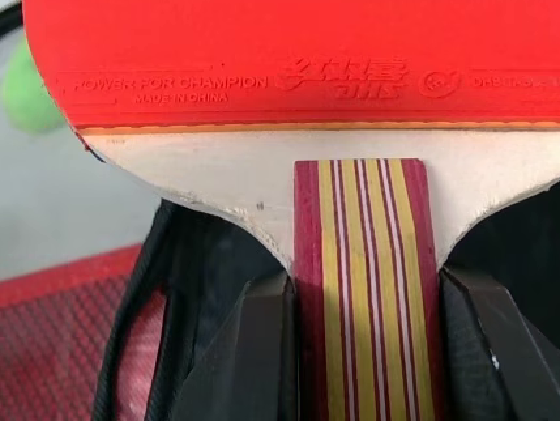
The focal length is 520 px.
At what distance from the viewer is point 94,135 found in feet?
0.355

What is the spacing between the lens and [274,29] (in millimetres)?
111

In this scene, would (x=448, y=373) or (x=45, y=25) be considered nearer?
(x=448, y=373)

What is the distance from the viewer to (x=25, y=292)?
198 millimetres

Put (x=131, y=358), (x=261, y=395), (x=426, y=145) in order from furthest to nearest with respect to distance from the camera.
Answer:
(x=131, y=358), (x=426, y=145), (x=261, y=395)

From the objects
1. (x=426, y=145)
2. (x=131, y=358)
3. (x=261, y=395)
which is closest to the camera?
(x=261, y=395)

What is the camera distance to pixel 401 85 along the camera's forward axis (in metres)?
0.107

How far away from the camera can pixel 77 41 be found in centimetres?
11.3

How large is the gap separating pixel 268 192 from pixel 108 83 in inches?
1.65

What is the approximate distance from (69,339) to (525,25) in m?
0.169

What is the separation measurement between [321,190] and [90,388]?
0.121 m

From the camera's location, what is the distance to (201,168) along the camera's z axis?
104 millimetres

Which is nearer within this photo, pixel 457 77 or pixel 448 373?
pixel 448 373

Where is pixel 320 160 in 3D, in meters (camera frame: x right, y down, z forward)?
(0.008, -0.010, 0.100)

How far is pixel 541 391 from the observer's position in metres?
0.059

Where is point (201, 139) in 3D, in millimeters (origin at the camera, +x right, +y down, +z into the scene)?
(-16, -14, 106)

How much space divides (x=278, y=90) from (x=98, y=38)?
40mm

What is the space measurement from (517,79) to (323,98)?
42 mm

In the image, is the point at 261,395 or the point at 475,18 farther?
the point at 475,18

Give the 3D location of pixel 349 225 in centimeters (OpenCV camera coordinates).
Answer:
(1.2, 0.3, 8.8)

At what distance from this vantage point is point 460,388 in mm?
70

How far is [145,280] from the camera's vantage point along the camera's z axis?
0.178m

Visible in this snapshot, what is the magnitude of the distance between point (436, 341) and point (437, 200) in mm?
30
